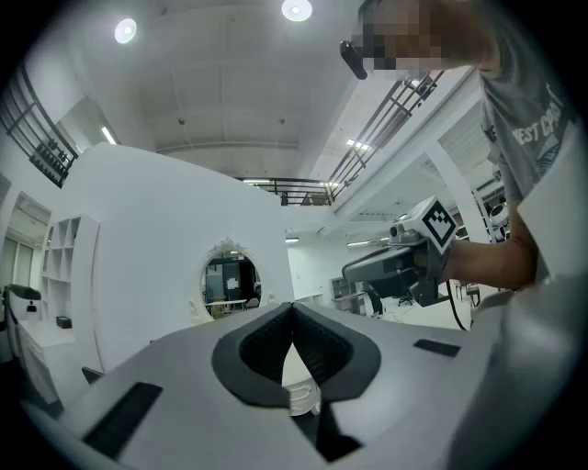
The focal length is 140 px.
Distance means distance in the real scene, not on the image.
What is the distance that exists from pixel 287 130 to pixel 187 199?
442.2cm

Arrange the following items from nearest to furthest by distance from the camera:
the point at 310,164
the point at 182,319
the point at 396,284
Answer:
the point at 396,284 < the point at 182,319 < the point at 310,164

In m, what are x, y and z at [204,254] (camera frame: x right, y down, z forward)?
(-0.655, 0.153, 0.922)

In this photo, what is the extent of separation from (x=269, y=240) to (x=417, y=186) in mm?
3203

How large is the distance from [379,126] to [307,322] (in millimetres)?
3448

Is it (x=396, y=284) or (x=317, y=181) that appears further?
(x=317, y=181)

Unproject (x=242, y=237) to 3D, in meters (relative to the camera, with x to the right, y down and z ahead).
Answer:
(-0.398, 0.025, 1.050)

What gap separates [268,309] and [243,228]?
1.07 m

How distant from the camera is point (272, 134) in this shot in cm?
409.6

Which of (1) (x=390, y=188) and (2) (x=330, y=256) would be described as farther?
(2) (x=330, y=256)

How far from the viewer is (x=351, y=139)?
13.268ft

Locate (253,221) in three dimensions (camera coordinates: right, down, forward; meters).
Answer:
(-0.333, -0.104, 1.131)

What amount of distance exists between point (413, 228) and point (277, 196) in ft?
4.08

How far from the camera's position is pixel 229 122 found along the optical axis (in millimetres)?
3378

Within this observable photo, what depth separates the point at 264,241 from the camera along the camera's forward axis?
3.605ft

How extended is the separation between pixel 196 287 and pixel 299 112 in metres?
4.88

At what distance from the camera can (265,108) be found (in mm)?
3171

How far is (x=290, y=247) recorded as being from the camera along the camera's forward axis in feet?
12.74

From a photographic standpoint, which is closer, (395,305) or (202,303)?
(202,303)

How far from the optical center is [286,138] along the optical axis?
4313 millimetres

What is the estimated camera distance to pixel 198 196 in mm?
1076

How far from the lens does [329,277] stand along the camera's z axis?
3.88m

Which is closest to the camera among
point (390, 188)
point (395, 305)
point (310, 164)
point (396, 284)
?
point (396, 284)
